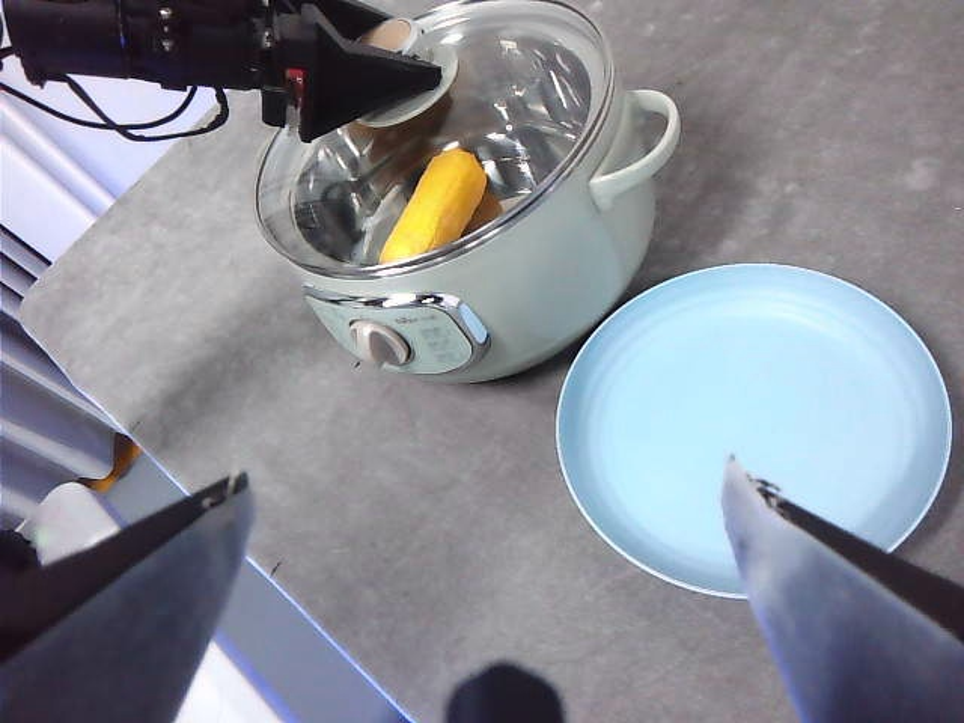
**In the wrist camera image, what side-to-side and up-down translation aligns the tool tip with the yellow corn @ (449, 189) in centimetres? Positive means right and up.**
-2.9, 1.4

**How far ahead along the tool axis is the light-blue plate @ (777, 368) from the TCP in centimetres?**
25.0

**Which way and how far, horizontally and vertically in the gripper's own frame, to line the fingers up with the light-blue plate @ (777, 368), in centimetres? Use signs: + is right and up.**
16.5, -7.5

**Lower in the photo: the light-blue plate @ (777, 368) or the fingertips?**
the fingertips

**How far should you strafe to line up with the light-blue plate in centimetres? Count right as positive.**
16.5

